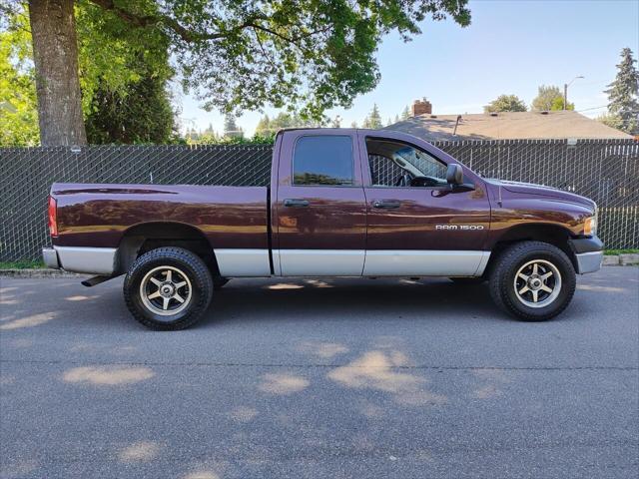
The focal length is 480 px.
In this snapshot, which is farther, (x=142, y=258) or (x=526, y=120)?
(x=526, y=120)

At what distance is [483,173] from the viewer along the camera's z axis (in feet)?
31.0

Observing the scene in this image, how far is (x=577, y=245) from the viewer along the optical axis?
17.4ft

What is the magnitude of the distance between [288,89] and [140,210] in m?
11.2

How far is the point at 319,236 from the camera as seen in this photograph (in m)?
5.10

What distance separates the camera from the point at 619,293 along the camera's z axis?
644 centimetres

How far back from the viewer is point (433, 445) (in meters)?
2.86

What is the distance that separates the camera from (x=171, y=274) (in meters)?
5.12

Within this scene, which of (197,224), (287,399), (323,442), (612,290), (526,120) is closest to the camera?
(323,442)

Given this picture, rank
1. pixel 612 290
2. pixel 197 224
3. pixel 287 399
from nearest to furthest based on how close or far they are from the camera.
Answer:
1. pixel 287 399
2. pixel 197 224
3. pixel 612 290

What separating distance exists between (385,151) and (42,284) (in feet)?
18.8

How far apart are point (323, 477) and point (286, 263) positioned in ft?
9.28

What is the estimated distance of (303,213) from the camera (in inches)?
199

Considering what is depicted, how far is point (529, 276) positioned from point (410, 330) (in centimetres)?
149

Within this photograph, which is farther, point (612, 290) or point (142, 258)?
point (612, 290)

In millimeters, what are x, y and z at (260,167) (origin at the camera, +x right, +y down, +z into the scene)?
(-1135, -1382, 9109)

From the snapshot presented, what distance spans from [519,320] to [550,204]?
1324 millimetres

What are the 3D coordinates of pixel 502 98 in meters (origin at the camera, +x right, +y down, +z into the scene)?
(28.91, -22.29, 75.25)

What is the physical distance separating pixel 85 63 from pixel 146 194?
12785mm

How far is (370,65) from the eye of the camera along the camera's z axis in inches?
512

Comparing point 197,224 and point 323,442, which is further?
point 197,224

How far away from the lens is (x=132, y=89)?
72.8ft

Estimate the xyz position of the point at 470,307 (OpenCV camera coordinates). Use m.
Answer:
(1.85, 0.84, 5.84)
